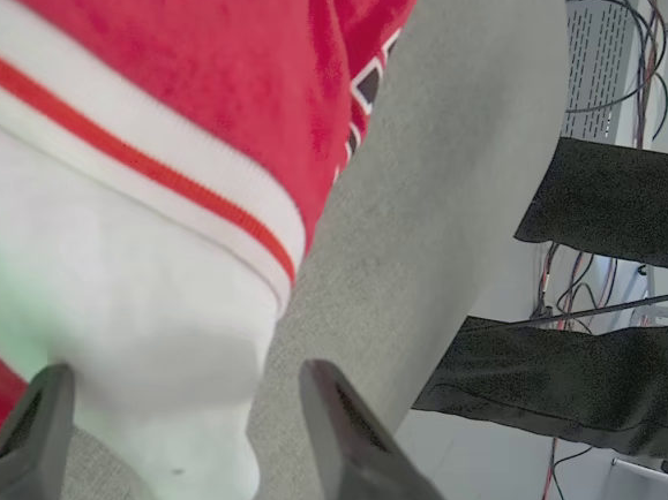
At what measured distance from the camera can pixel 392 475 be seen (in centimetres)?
7.9

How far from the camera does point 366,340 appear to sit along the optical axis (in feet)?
0.936

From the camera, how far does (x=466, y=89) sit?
32.2 cm

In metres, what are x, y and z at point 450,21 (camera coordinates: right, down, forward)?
(0.051, -0.107, 0.296)

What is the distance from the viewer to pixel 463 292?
1.223 feet

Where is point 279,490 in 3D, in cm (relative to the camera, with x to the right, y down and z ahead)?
(-2.4, 10.7, 25.3)

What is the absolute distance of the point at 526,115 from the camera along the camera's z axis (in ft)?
1.305

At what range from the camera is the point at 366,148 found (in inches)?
9.92

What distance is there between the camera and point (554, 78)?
429 mm

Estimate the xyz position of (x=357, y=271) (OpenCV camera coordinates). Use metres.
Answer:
(0.009, 0.010, 0.264)

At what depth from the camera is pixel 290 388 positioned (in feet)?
0.787

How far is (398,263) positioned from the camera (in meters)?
0.294
